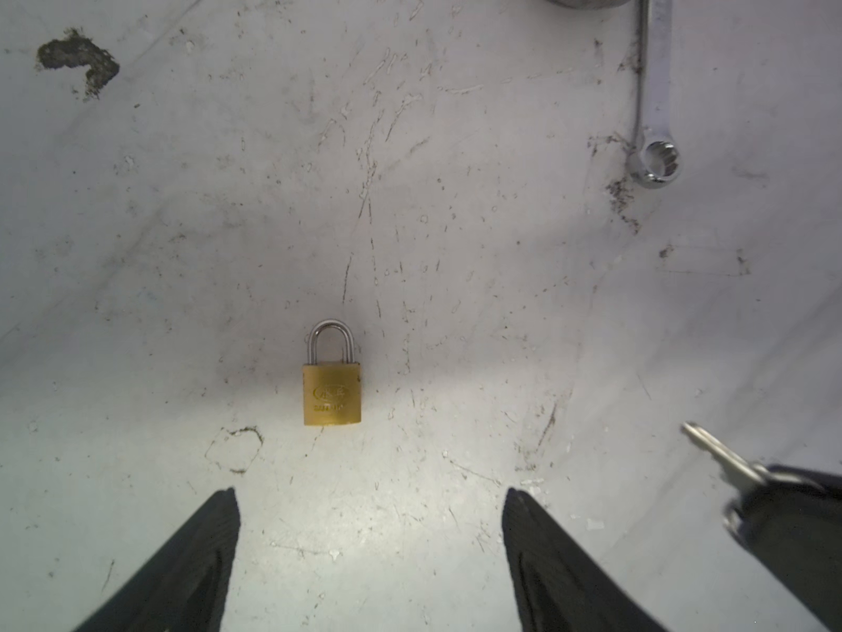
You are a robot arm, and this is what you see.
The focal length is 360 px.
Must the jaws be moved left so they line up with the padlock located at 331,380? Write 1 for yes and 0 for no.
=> 1
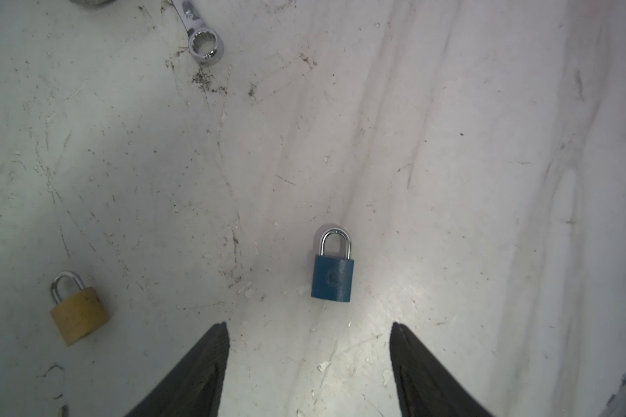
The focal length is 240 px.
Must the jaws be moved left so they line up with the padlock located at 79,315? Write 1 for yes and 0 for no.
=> 1
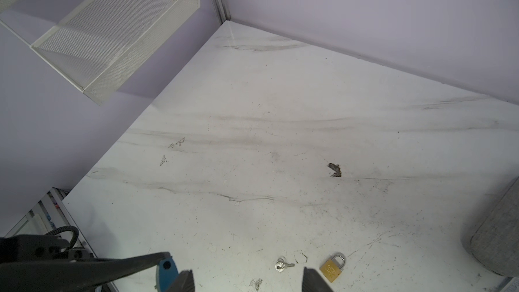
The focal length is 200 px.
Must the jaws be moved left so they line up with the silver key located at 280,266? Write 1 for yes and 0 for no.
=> 0
